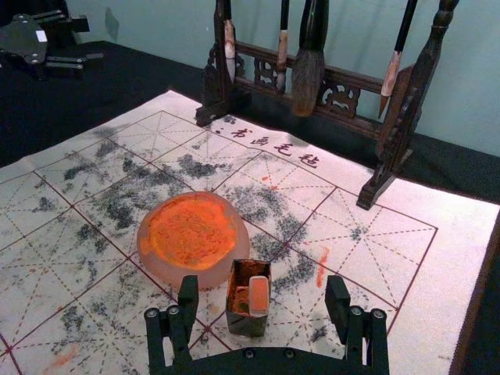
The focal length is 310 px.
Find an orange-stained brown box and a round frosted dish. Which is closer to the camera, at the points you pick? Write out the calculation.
Orange-stained brown box: pixel (244, 324), depth ≈ 18.9 cm
Round frosted dish: pixel (193, 233), depth ≈ 26.1 cm
Depths: 18.9 < 26.1
Closer to the camera: orange-stained brown box
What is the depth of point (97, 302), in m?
0.23
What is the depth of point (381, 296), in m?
0.22
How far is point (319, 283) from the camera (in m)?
0.23
